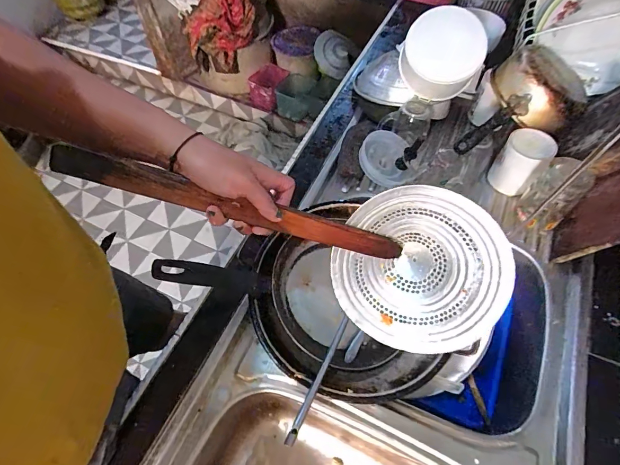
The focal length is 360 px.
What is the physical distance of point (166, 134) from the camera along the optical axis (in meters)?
0.34

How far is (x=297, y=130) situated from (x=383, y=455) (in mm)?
1661

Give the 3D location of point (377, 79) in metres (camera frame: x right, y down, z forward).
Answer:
(0.147, -0.332, 0.770)

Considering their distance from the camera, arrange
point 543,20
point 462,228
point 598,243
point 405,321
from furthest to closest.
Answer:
point 543,20
point 598,243
point 405,321
point 462,228

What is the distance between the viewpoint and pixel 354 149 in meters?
0.72

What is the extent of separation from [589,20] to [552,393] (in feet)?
2.25

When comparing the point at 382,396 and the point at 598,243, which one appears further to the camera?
the point at 598,243

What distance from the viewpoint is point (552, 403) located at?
0.50 metres

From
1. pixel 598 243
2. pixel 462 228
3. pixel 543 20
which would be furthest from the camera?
pixel 543 20

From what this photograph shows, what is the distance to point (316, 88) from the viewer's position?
1717 mm

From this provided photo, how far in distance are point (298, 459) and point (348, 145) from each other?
57.6cm

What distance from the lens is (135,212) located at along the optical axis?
1.61m

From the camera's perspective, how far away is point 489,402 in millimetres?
577

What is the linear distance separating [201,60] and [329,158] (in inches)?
60.29

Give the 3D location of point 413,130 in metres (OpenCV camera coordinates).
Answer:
(0.222, -0.220, 0.761)

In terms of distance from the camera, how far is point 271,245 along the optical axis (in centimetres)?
56.6

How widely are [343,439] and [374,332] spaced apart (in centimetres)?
23.1

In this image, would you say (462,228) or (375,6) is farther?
(375,6)

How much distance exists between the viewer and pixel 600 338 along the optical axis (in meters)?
0.53

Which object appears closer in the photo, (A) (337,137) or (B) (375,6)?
(A) (337,137)

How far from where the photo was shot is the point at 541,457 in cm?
45.8

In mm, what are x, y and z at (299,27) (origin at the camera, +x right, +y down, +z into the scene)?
(-59, -1113, 1924)

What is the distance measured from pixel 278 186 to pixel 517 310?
47.0 cm
